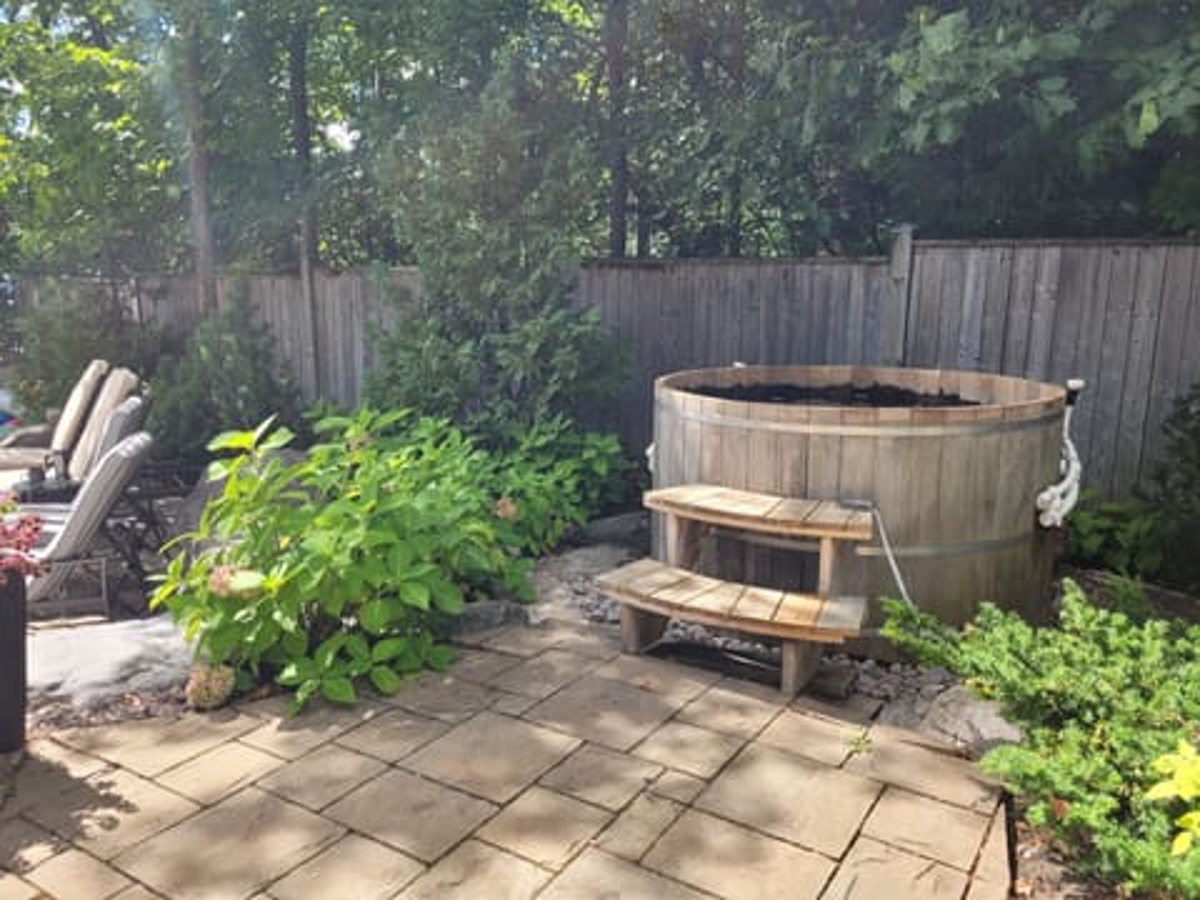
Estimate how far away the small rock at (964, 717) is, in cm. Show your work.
Opposite edges: (935, 697), (1016, 742)
Actual size ≈ 27.0 cm
Apparent size = √((1016 - 935)² + (742 - 697)²) = 93 px
Focal length ≈ 880 px
Depth = focal length · actual size / apparent size = 880 · 27.0 / 93 = 255.5 cm
